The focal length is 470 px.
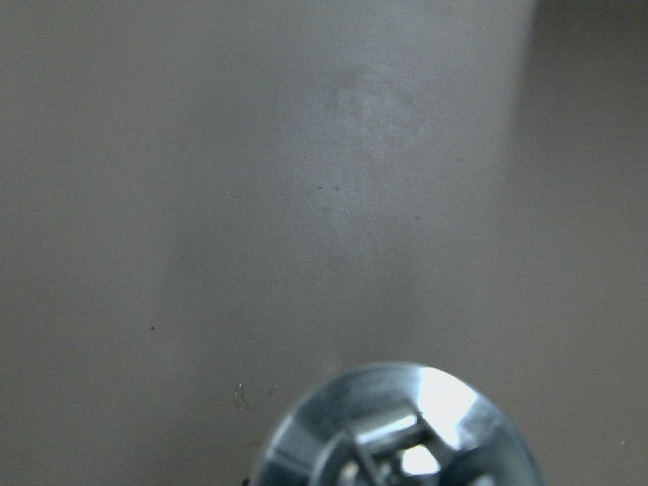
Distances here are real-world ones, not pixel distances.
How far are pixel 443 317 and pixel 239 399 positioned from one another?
0.427 feet

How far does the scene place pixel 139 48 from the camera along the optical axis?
1.010ft

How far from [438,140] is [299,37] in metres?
0.120

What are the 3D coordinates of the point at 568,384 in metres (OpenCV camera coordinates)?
(0.149, 0.087, 0.286)

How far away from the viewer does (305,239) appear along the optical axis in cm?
28.9

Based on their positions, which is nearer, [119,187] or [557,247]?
[119,187]

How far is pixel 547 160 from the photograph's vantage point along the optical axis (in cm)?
32.5

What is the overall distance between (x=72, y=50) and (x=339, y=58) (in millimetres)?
175

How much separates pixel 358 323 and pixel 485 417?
8.7 centimetres

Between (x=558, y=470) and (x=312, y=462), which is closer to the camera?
(x=312, y=462)

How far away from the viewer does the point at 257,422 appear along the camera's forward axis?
258mm

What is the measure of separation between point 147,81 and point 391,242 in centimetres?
18.8

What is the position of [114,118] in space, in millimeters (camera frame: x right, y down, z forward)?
(-132, -77, 293)

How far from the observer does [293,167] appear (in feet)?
0.984

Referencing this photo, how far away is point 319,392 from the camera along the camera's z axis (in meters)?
0.259

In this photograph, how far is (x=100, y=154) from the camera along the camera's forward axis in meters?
0.286

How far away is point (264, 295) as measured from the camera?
27.7 centimetres

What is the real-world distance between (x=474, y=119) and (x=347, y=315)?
0.164 meters

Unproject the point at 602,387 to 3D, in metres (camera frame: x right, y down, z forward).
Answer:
(0.171, 0.090, 0.288)

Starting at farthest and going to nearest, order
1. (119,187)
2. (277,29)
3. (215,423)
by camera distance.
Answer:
(277,29), (119,187), (215,423)

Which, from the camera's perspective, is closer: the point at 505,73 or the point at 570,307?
the point at 570,307

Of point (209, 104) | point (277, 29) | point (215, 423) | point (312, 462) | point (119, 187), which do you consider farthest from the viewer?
point (277, 29)

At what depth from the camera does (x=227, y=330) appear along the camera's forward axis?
0.269 meters
